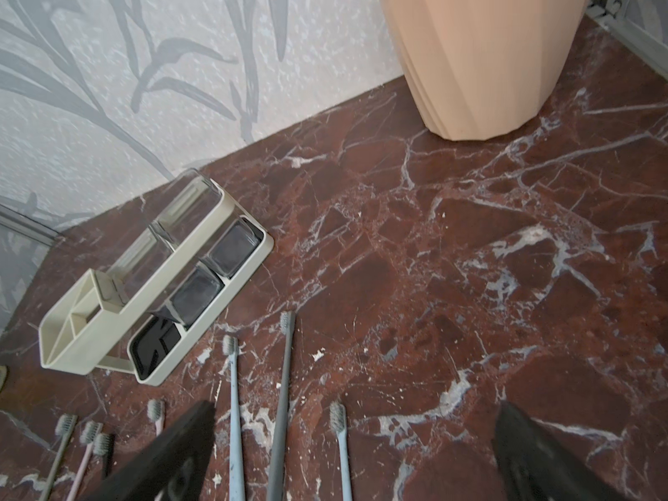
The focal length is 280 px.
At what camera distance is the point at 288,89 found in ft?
1.645

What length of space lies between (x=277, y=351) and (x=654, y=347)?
322 millimetres

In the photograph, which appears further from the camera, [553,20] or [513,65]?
[513,65]

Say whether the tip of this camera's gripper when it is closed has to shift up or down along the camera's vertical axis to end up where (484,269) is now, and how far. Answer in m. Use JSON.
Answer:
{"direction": "up", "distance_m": 0.034}

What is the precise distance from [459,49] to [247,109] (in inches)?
15.65

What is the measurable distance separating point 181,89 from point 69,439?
0.506m

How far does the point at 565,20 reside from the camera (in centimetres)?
22.5

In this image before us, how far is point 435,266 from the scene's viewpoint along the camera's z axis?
0.932 ft

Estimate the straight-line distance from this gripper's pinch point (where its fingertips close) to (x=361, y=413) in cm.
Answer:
17.7

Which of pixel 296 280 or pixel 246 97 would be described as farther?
pixel 246 97

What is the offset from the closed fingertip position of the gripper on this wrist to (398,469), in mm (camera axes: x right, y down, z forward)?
(45, 110, 125)

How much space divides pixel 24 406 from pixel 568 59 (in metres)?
0.896

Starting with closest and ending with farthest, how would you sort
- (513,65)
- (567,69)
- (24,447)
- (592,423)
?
(592,423) < (513,65) < (567,69) < (24,447)

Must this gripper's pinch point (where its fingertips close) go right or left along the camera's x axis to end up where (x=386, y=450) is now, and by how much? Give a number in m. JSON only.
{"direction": "right", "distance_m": 0.037}

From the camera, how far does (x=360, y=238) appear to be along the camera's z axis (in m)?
0.341

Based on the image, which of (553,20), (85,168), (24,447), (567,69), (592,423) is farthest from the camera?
(85,168)

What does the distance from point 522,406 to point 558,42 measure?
0.951 ft

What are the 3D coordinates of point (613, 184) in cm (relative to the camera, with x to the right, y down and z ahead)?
(26.2, -5.8, 24.8)

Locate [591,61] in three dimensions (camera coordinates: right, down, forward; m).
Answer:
(0.308, -0.210, 0.318)

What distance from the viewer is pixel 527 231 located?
0.857ft

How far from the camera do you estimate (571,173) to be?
269mm

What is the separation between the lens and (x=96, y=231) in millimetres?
652

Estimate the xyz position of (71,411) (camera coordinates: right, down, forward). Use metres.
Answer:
(-0.362, 0.208, 0.411)

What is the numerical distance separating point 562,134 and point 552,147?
0.066 feet

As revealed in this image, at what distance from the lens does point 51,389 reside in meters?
0.454

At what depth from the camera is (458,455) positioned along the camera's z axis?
0.207 metres

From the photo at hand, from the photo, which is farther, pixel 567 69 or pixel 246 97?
pixel 246 97
